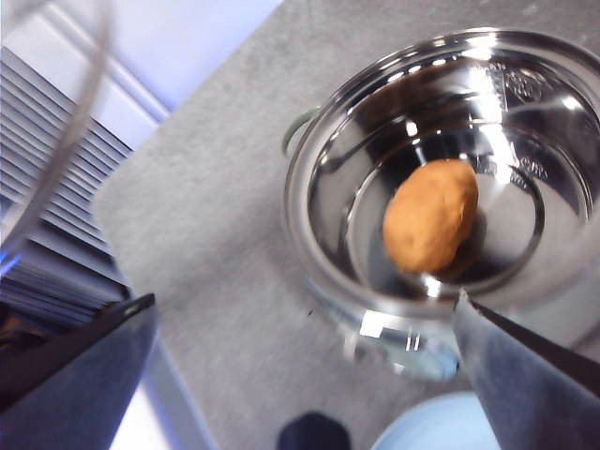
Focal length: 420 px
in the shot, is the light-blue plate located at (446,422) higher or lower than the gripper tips The light-blue plate located at (446,422) is lower in the shot.
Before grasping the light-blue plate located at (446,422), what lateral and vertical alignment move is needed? Move the gripper 10.5cm to the right and 18.3cm down.
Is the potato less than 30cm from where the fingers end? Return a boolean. True
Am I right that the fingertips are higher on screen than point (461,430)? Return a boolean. True.
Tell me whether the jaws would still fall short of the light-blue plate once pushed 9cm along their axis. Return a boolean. True
